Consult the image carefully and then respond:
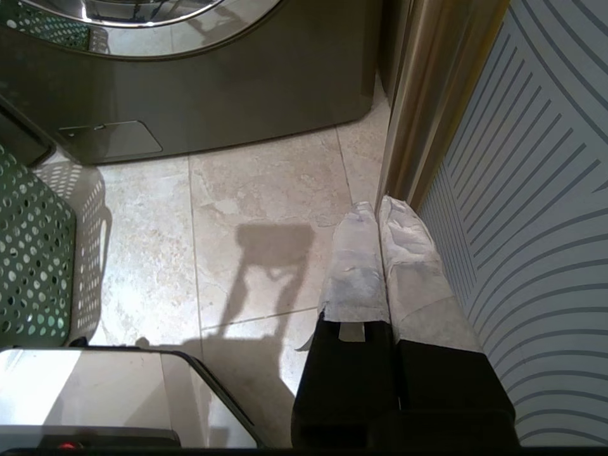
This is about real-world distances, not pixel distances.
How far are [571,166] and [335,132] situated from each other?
78.3cm

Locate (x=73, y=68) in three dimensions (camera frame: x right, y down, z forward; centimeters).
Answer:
(-37.4, -26.2, 70.0)

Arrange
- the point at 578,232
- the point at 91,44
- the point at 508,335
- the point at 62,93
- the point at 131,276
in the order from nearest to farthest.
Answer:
the point at 578,232
the point at 508,335
the point at 91,44
the point at 62,93
the point at 131,276

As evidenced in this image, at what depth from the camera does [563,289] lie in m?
0.21

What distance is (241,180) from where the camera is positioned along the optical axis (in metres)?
0.94

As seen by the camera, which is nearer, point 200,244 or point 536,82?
point 536,82

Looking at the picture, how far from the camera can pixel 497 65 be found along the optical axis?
26.2 centimetres

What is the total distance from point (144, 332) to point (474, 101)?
76.1cm

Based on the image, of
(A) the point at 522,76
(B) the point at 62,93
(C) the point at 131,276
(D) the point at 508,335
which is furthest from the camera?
(C) the point at 131,276

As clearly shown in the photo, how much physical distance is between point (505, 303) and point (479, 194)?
8.8cm

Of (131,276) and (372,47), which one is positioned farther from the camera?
(131,276)

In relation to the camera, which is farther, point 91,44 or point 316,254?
point 316,254

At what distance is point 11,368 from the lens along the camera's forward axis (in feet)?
1.89

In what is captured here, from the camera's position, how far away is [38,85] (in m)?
0.73

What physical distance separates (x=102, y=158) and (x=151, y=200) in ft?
0.47

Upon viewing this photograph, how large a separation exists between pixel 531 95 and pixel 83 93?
762mm

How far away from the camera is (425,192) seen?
1.532 feet

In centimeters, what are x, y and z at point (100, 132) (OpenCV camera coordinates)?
(-40.9, -19.3, 86.2)

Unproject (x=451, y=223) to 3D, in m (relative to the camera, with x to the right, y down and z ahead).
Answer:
(0.148, -0.004, 0.393)

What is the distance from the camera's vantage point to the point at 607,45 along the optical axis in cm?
16.1

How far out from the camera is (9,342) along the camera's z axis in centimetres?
67.8

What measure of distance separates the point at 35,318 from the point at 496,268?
0.77 m

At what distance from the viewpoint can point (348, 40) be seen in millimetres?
714
